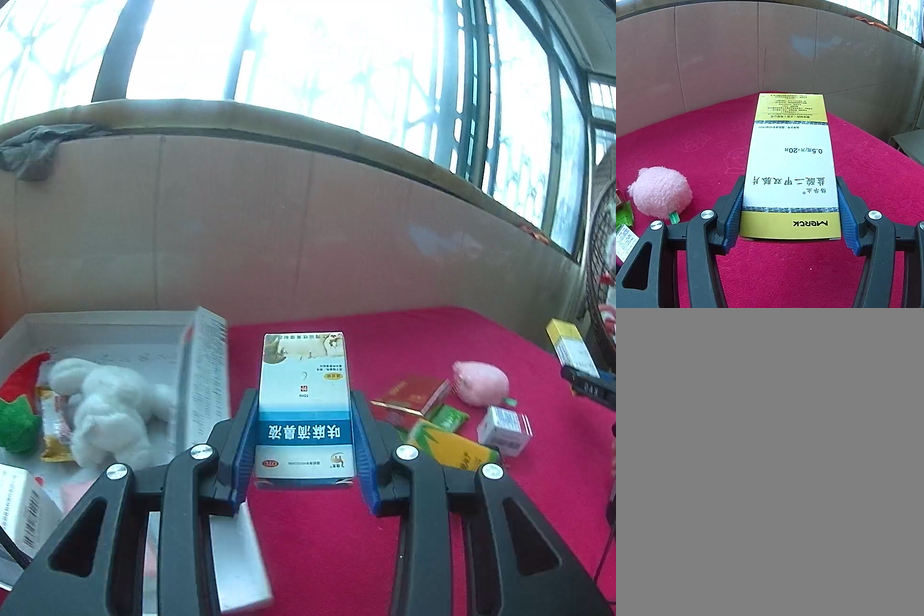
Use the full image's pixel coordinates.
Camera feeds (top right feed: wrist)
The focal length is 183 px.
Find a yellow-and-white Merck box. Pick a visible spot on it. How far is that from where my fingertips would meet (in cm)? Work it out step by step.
Where the fingertips would meet: at (791, 189), depth: about 12.9 cm
Yellow-and-white Merck box: at (791, 171), depth: about 10.9 cm
Ahead = object depth - fingertip depth = 10.9 - 12.9 = -2.0 cm
Right of the fingertips: about -0.1 cm
Down from the fingertips: about -1.7 cm
Straight-line distance = sqrt(ahead^2 + right^2 + down^2) = sqrt((-2.0)^2 + (-0.1)^2 + (-1.7)^2) = 2.6 cm
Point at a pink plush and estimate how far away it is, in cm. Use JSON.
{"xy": [660, 190], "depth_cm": 13.7}
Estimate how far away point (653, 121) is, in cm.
32.3
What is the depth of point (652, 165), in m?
0.219
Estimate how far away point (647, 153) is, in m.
0.241
